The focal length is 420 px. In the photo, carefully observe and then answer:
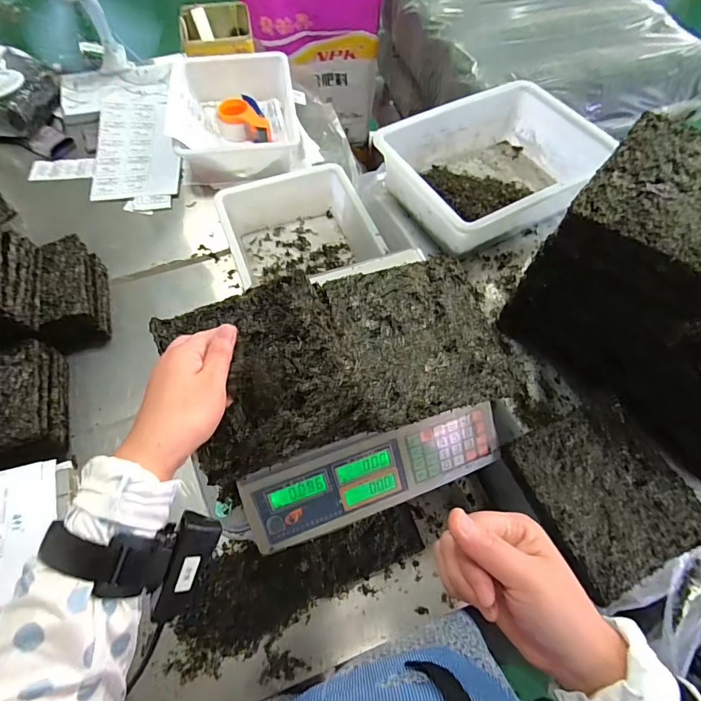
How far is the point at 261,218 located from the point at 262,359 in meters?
0.567

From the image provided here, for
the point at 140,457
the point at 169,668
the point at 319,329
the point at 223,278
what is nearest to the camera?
the point at 140,457

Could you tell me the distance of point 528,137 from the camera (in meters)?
0.853

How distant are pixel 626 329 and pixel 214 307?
509 mm

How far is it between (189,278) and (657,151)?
0.799 m

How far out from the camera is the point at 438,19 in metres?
1.166

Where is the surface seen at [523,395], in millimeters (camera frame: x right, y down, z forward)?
(256, 67, 621)

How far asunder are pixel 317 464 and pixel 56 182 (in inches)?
39.42

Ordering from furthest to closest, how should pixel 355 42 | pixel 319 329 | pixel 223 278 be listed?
pixel 355 42
pixel 223 278
pixel 319 329

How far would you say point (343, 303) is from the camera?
51.9 centimetres

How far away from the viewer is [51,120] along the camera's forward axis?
3.549 feet

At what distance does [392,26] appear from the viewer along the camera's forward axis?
1.382 meters

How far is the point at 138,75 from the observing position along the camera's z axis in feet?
3.718

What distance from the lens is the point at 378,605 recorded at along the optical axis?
62.8 cm

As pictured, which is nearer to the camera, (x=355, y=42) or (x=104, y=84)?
(x=104, y=84)

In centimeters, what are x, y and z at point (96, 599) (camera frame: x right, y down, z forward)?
(-15.0, 14.8, 24.9)

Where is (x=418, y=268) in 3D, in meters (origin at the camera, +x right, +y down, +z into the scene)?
(0.088, -0.107, 0.545)

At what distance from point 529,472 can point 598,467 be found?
0.091 m

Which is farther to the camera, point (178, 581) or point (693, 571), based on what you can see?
point (693, 571)

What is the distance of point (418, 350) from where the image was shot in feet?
1.633

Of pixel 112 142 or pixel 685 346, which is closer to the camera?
pixel 685 346

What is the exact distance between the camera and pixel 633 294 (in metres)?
0.487

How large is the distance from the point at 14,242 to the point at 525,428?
0.887 m
